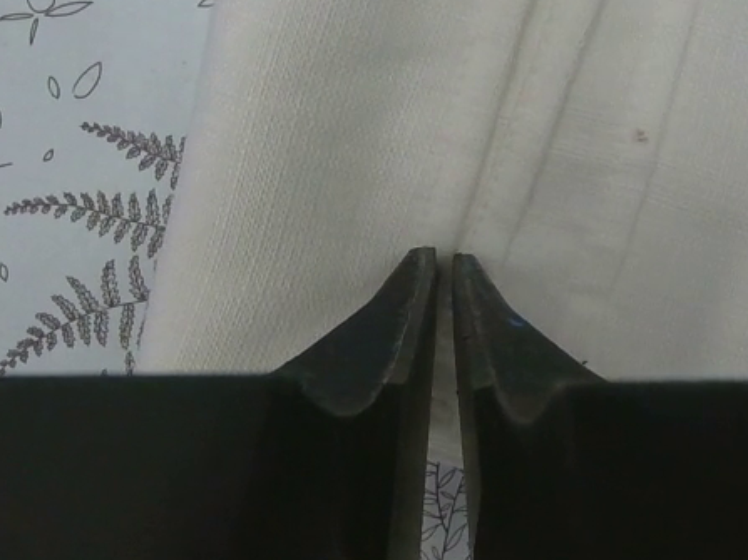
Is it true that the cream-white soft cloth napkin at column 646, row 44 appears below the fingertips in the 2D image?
no

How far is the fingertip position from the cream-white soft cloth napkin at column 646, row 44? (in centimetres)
6.6 cm

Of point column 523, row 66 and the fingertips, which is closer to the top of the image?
point column 523, row 66

